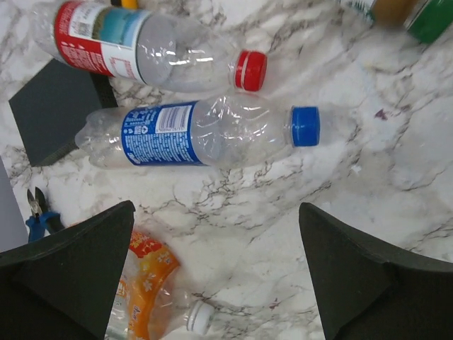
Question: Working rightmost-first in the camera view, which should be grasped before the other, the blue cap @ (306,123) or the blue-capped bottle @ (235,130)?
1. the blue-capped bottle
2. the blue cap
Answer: 2.

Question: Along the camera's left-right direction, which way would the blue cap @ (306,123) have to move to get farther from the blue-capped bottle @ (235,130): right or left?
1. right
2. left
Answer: 1.

